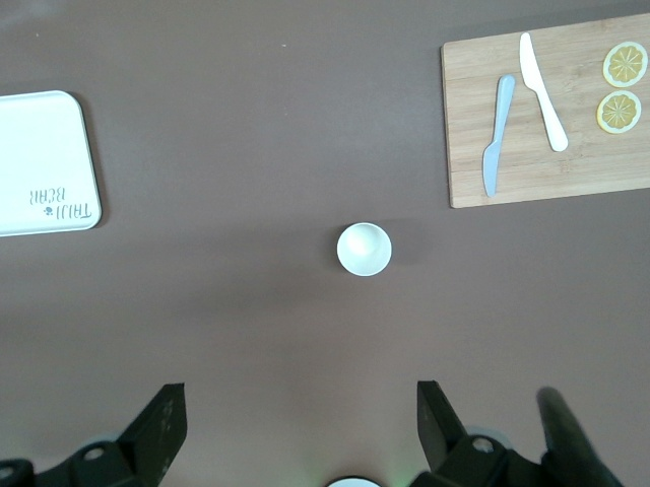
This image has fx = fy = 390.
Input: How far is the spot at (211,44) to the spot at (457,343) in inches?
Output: 24.1
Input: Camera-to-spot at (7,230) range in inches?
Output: 26.0
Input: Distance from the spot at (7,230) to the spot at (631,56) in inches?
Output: 39.4
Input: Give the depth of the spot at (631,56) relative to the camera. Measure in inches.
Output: 21.4
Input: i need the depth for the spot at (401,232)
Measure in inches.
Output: 24.5
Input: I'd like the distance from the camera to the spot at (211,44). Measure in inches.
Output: 23.1
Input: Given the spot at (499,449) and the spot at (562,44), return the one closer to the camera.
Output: spot at (499,449)
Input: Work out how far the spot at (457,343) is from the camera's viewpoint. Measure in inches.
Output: 25.7
